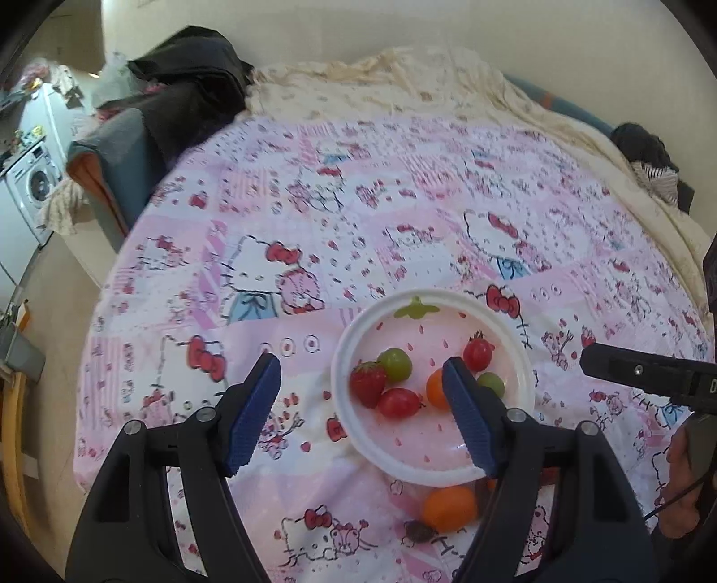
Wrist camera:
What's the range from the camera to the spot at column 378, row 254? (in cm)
Roughly 33.2 cm from the viewpoint.

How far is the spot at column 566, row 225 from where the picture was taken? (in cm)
About 39.8 cm from the camera.

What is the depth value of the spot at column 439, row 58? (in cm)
It's roughly 98.1 cm from the lens.

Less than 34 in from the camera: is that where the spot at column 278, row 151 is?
yes

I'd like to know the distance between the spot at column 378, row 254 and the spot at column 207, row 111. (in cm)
Around 84.4 cm.

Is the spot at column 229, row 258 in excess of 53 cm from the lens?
no

